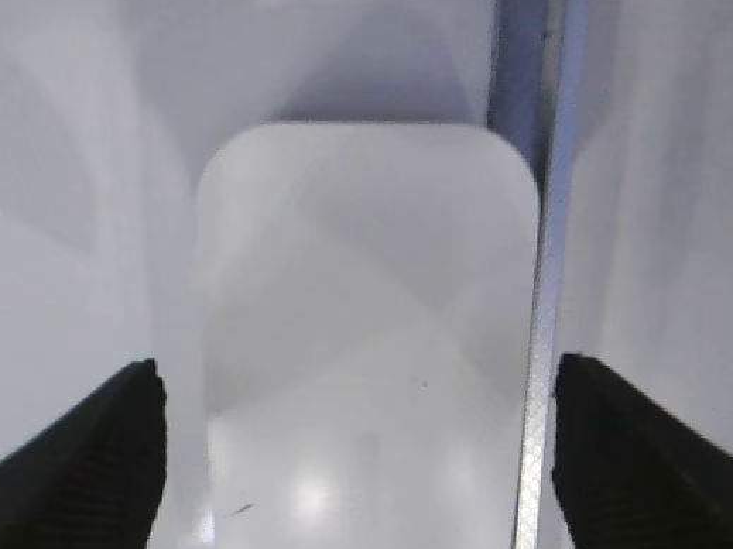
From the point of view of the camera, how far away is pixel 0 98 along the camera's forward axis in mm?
141

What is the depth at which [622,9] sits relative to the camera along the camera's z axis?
0.463 ft

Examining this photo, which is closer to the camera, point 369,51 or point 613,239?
point 369,51

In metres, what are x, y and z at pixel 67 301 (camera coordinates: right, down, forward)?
(-0.067, 0.006, 0.157)

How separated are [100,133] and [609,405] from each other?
0.364ft

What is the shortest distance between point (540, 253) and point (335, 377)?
59 mm

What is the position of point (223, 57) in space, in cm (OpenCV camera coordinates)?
(-2.9, -4.4, 13.9)

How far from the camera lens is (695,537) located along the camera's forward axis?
0.075 meters

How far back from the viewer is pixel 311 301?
0.127m

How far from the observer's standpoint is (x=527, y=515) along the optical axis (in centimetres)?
18.0

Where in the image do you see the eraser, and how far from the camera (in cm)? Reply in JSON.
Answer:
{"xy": [362, 270], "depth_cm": 12.5}

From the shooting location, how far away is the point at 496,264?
12.7 centimetres

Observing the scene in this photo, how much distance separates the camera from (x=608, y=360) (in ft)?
0.559

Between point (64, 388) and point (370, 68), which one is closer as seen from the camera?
point (370, 68)

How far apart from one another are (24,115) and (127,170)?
0.89 inches

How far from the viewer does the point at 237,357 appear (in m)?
0.130

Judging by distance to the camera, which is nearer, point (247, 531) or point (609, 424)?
point (609, 424)

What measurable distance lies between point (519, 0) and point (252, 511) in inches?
4.54
